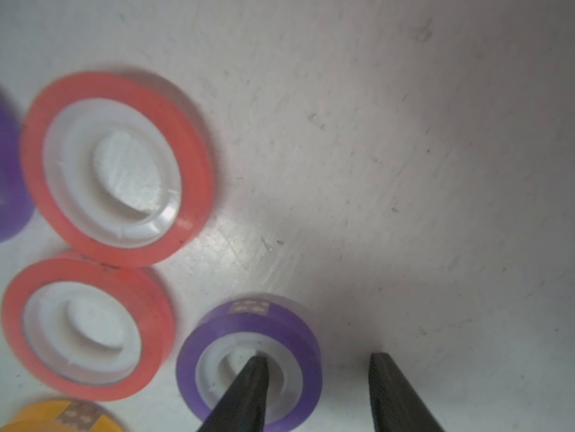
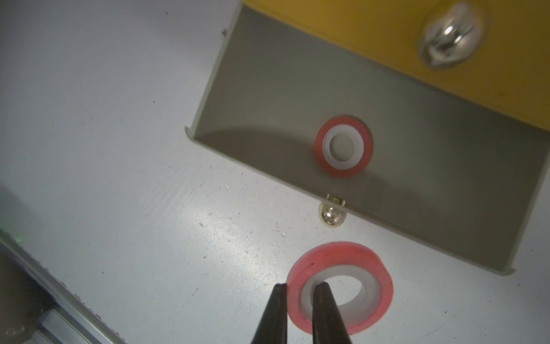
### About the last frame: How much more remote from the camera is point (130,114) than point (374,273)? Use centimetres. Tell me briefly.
Around 12.2 centimeters, I think.

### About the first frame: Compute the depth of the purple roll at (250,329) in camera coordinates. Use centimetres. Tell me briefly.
The purple roll at (250,329) sits about 8.1 centimeters away.

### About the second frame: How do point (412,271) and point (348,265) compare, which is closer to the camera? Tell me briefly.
Pretty sure it's point (348,265).

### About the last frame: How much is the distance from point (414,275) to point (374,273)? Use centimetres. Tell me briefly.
~16.9 centimeters

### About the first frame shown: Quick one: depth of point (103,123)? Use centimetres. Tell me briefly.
Maybe 7.6 centimeters.

